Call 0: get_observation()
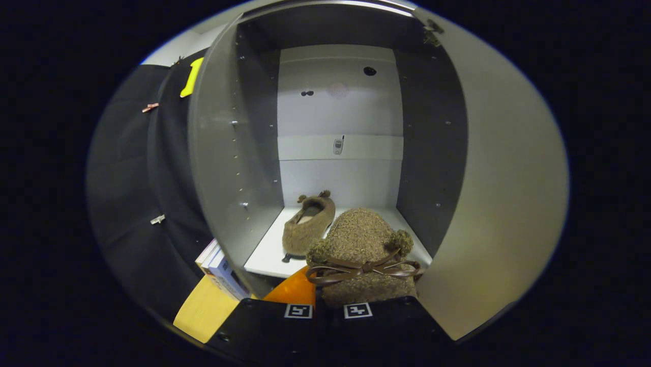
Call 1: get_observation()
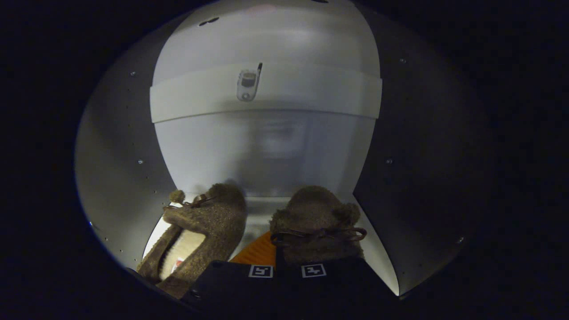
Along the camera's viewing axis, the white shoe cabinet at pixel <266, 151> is 18.5 centimeters out.
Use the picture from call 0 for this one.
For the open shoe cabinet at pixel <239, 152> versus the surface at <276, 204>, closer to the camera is the open shoe cabinet at pixel <239, 152>.
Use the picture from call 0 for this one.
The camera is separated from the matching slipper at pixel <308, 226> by 28.0 centimeters.
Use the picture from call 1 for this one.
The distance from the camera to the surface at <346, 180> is 21.9 centimeters.
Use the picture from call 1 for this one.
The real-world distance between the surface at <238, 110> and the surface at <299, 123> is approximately 7.6 centimeters.
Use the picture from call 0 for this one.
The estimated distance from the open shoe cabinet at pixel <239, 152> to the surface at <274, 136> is 16.5 centimeters.
